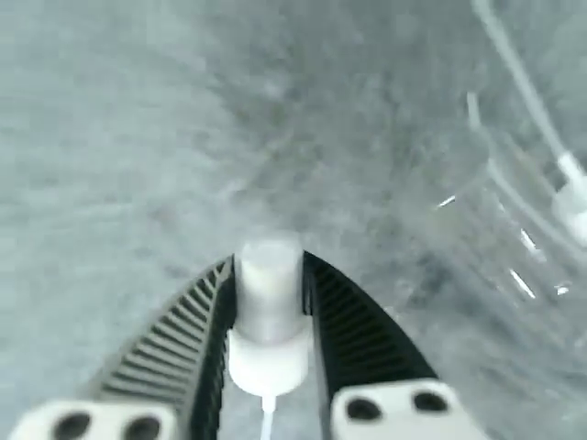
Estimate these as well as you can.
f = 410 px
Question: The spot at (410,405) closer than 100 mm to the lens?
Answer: yes

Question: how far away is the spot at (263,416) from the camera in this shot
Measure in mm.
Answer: 189 mm

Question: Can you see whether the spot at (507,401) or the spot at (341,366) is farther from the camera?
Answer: the spot at (507,401)

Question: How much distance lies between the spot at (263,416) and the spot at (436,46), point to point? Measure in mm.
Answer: 167 mm

